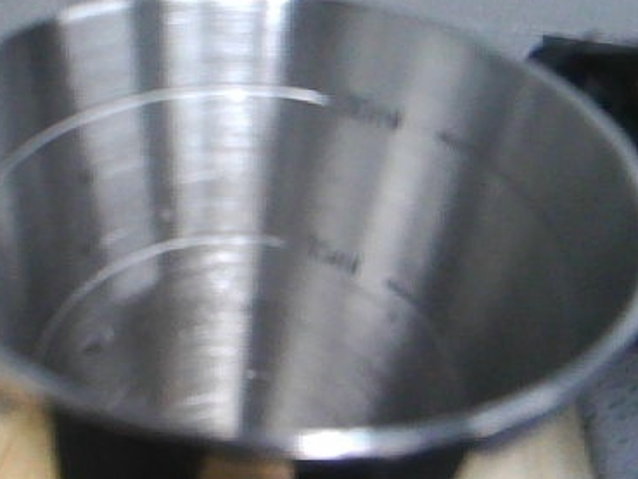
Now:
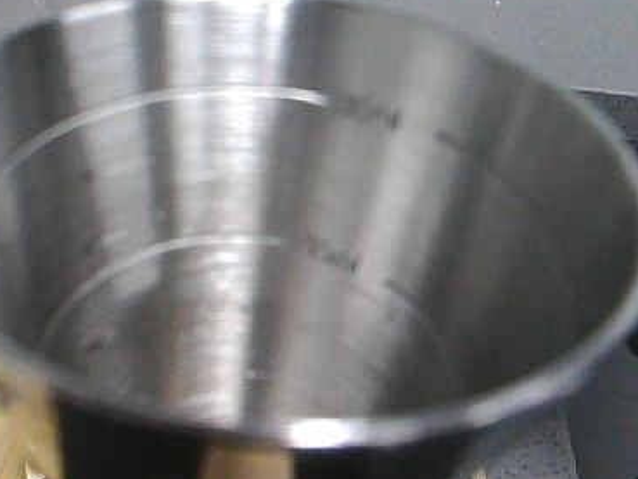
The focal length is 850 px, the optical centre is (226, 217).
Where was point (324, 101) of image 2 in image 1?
moved
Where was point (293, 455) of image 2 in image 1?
on the gripper
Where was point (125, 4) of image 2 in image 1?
moved
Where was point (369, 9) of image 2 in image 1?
moved
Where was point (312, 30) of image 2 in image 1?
moved
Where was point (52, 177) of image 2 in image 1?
moved
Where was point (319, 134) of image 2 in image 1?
moved
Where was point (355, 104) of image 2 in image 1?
moved
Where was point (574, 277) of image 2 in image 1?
on the gripper
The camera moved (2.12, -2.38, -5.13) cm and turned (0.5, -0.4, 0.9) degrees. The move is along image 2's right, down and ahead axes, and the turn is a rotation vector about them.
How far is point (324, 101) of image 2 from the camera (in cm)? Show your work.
Match in image 1: it moved, so can't triangulate
Depth ≈ 11.0 cm
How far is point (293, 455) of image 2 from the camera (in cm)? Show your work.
Match in image 1: it moves with the camera, so can't triangulate
Depth ≈ 5.3 cm
